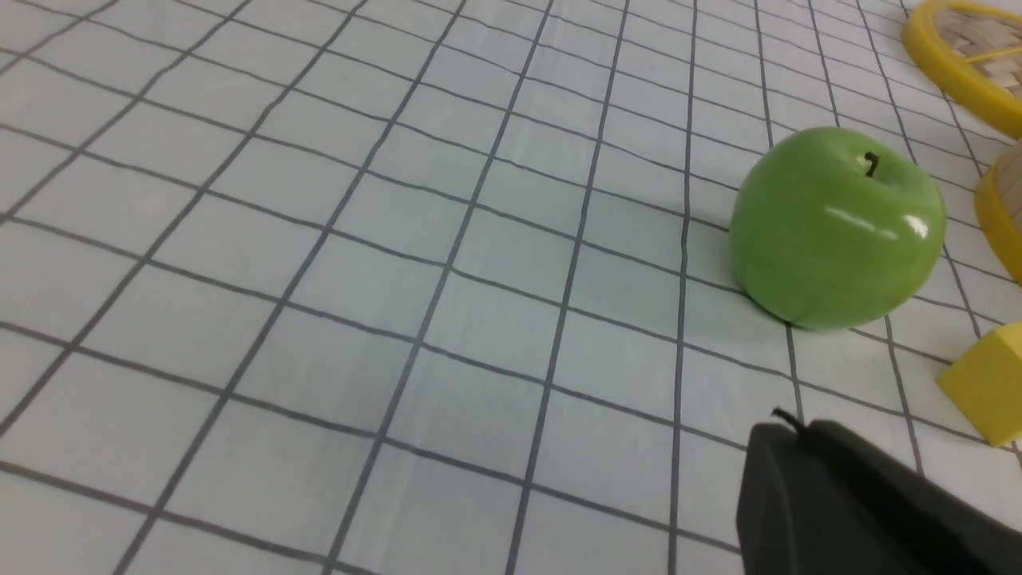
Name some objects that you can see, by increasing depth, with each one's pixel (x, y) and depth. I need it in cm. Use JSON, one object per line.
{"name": "green apple", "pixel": [832, 227], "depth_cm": 27.2}
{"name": "yellow block", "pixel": [985, 384], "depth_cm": 29.4}

